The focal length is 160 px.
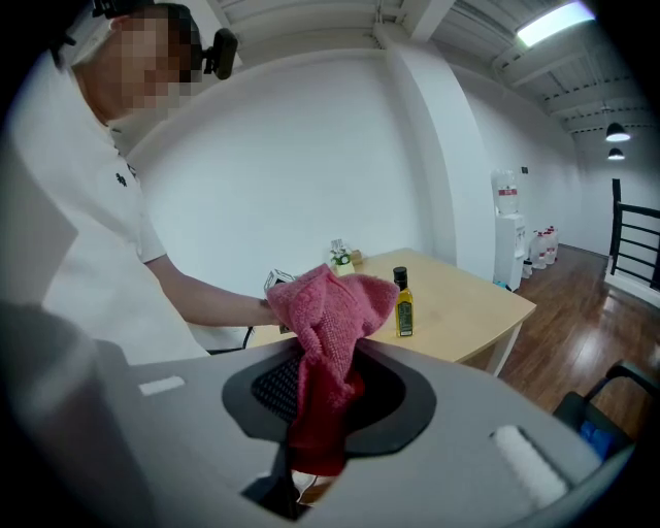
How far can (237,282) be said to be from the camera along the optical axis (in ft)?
4.09

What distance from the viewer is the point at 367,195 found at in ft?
3.67

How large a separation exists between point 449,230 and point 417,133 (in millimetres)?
836

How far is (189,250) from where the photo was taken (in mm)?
1148

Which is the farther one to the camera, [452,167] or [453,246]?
[453,246]

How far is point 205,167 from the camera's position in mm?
978

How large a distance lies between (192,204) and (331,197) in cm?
122.1

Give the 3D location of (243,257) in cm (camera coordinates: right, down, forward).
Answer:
(-72.7, -3.9, 119.4)

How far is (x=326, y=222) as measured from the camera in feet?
3.79

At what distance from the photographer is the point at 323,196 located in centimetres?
110.7

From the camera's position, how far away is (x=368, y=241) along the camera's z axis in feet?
3.97

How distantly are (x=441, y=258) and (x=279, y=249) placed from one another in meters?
1.37

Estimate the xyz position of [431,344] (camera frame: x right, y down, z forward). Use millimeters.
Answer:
(260, 216, 335)

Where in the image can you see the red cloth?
(327, 309)

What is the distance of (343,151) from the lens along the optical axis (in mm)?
1021

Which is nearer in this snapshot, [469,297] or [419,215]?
[469,297]

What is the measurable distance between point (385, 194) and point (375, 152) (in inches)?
13.44

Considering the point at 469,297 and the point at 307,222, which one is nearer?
the point at 469,297
